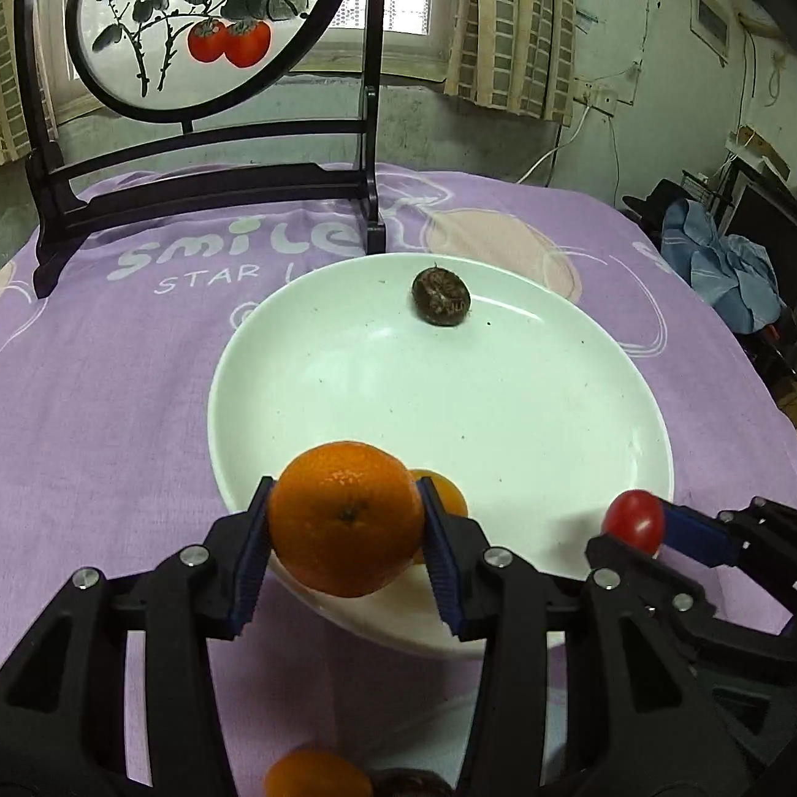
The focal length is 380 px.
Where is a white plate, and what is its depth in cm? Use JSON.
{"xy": [523, 402], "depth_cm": 20.7}
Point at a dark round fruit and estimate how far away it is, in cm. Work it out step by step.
Position in the image: (441, 297)
Opposite edges: (427, 268), (455, 325)
Size in the image = √((455 − 427)² + (325 − 268)²) = 64 px
True size ≈ 4.3 cm
Depth = focal length × true size / size in the image = 380 × 4.3 / 64 = 25.5 cm
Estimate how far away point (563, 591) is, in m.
0.068
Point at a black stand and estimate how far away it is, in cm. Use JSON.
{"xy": [70, 219], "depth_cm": 29.7}
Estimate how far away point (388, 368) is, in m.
0.220
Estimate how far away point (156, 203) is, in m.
0.310
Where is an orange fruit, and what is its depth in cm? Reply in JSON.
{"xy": [346, 507], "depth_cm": 8.7}
